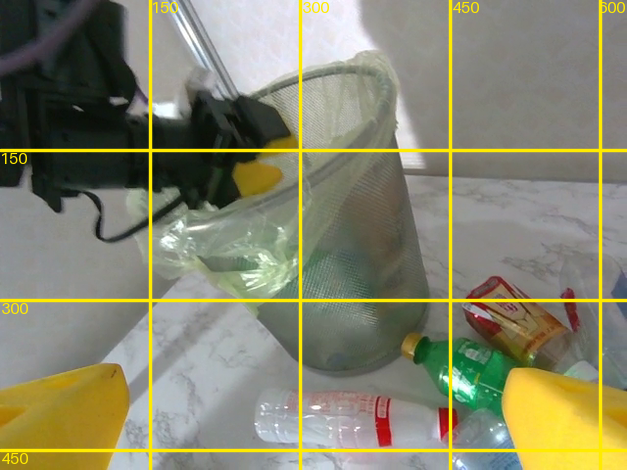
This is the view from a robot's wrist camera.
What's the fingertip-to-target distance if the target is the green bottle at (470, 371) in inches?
Around 12.2 inches.
